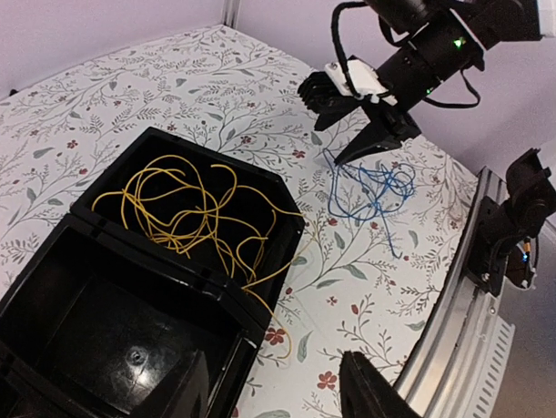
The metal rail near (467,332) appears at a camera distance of 29.9 centimetres.
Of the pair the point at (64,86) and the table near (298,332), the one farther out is the point at (64,86).
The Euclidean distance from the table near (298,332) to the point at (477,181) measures 45.4 centimetres.
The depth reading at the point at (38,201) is 28.6 centimetres.
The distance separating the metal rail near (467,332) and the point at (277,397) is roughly 23.4 centimetres.
